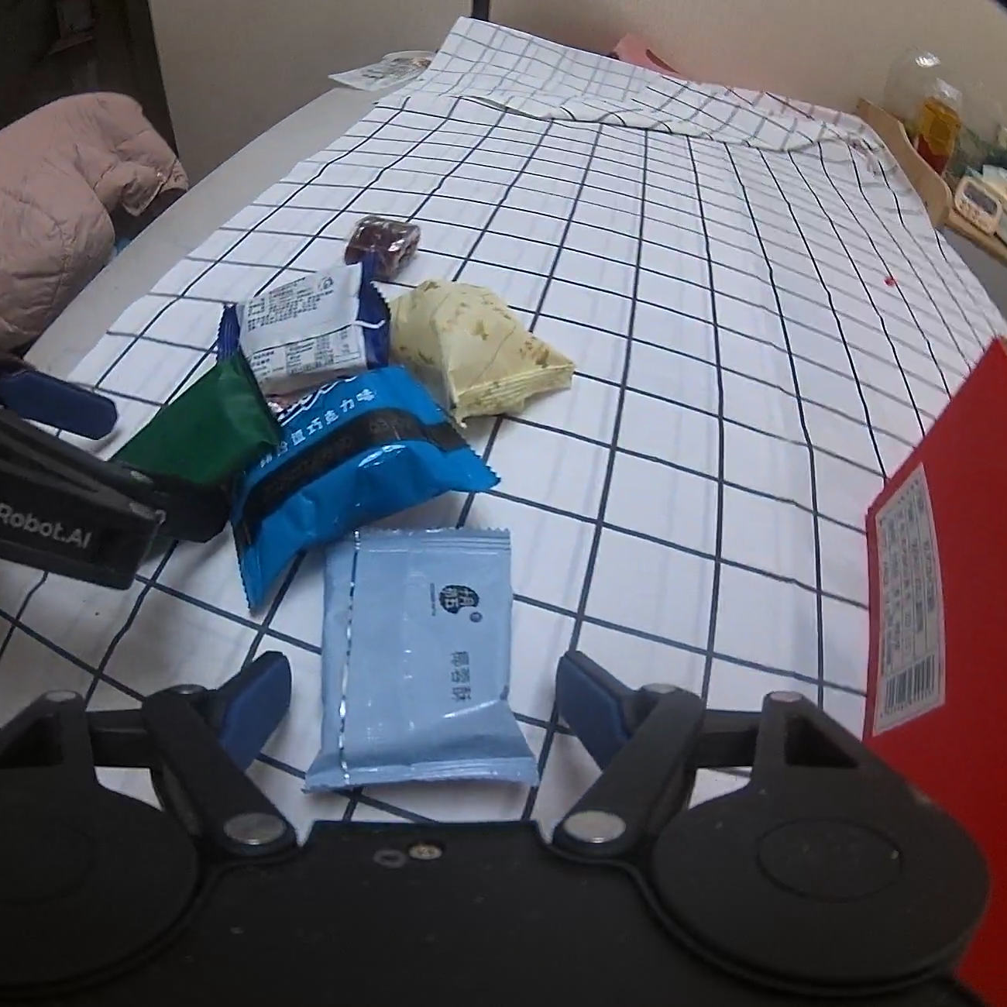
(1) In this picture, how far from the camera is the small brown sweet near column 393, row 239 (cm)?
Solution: Roughly 27.6 cm
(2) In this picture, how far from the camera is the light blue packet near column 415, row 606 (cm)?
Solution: Roughly 17.0 cm
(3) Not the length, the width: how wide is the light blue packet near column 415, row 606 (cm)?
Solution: Roughly 5.3 cm
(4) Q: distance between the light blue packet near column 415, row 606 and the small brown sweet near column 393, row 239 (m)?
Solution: Roughly 0.204 m
